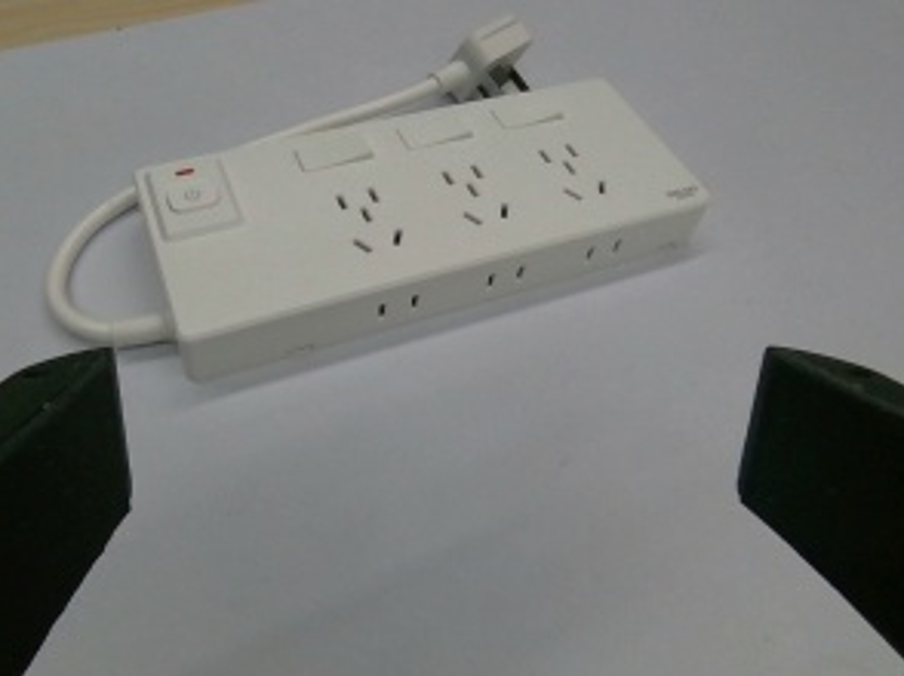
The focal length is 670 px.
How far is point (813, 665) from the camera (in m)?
0.20
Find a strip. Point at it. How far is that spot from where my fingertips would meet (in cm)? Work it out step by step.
Where the fingertips would meet: pixel (447, 413), depth ≈ 11.4 cm
Strip: pixel (428, 213), depth ≈ 25.1 cm
Ahead = object depth - fingertip depth = 25.1 - 11.4 = 13.7 cm
Right of the fingertips ≈ 0.5 cm
Down from the fingertips ≈ -6.6 cm
Straight-line distance = √(ahead² + right² + down²) = √(13.7² + 0.5² + (-6.6)²) = 15.2 cm
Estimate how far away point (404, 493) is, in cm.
21.7
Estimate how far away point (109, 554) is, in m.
0.20
